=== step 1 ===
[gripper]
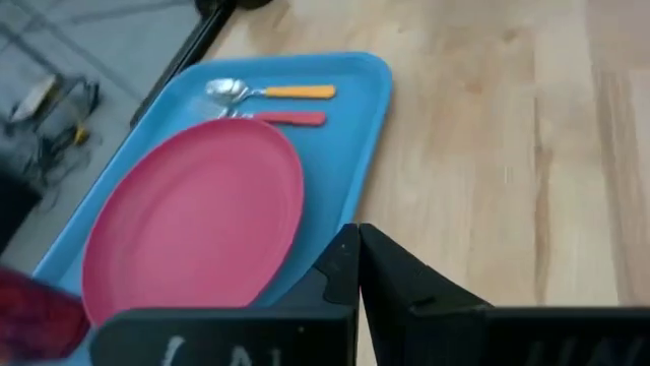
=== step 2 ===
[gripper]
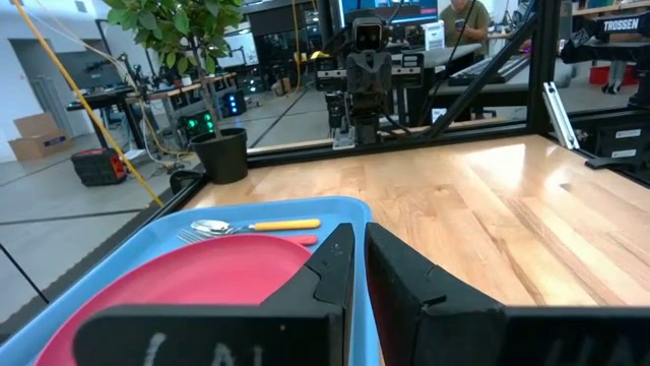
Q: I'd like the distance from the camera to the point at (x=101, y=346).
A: About 3.6 cm.
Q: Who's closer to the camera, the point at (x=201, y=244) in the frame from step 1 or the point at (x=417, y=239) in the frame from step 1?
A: The point at (x=417, y=239) in the frame from step 1.
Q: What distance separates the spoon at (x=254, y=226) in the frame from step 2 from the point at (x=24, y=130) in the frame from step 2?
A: About 650.7 cm.
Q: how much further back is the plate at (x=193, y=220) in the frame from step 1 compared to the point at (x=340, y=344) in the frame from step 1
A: About 32.8 cm.
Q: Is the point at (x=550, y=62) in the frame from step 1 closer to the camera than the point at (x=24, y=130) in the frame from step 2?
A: Yep.
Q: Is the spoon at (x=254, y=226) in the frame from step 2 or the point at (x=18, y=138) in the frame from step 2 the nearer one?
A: The spoon at (x=254, y=226) in the frame from step 2.
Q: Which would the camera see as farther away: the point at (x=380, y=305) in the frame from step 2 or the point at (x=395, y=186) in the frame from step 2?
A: The point at (x=395, y=186) in the frame from step 2.
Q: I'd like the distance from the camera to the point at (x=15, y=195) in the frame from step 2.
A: About 405.1 cm.
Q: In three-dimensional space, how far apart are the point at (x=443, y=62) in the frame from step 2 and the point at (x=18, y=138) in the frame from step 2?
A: About 650.8 cm.
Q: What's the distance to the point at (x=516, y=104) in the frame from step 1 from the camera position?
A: About 31.7 cm.
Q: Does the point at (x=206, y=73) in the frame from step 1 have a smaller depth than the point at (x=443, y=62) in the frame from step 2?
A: Yep.
